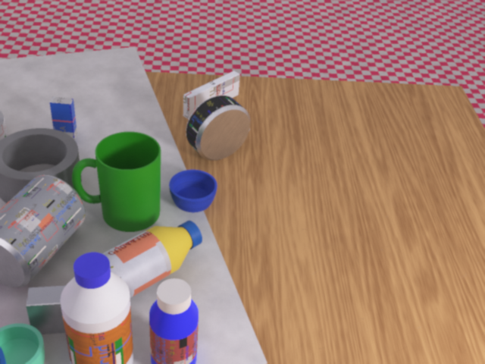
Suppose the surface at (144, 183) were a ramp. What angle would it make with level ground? 89 degrees
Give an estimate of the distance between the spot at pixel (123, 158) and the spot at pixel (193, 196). 101 mm
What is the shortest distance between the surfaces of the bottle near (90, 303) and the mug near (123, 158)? 143 mm
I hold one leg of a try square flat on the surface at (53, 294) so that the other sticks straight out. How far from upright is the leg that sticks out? 0 degrees
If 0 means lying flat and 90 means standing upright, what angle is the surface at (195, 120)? 56 degrees
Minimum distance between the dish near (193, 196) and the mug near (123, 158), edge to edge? 14 mm
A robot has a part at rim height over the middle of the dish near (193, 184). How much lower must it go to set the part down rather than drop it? 22 mm
